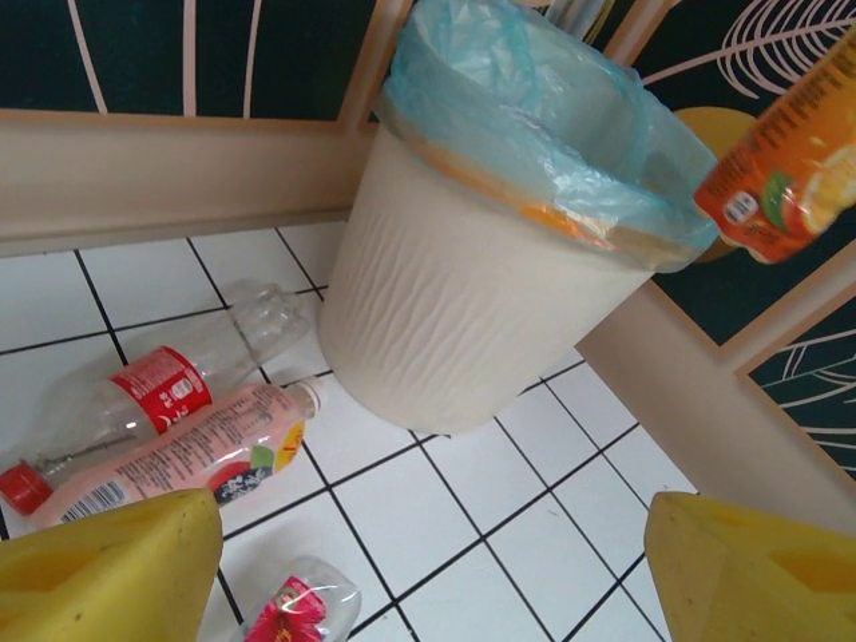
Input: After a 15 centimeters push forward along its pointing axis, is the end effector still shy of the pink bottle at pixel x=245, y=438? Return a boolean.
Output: True
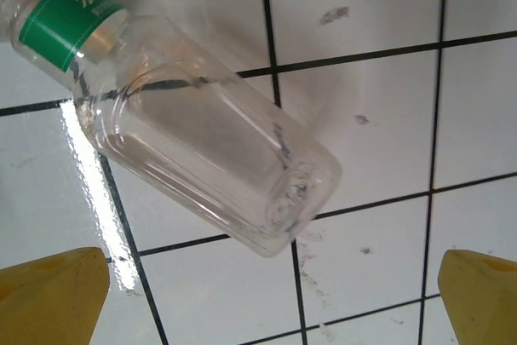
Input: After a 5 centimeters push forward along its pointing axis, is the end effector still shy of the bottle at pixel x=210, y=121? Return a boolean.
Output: True
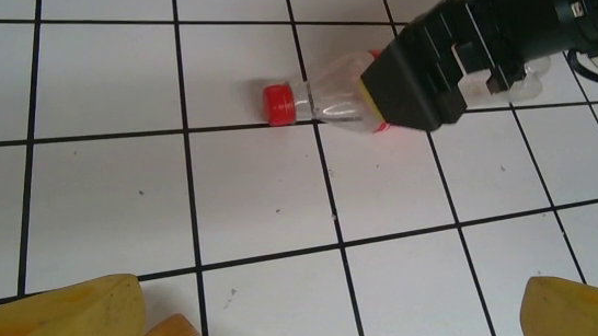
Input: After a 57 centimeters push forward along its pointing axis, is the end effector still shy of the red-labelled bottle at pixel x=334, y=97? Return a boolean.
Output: False
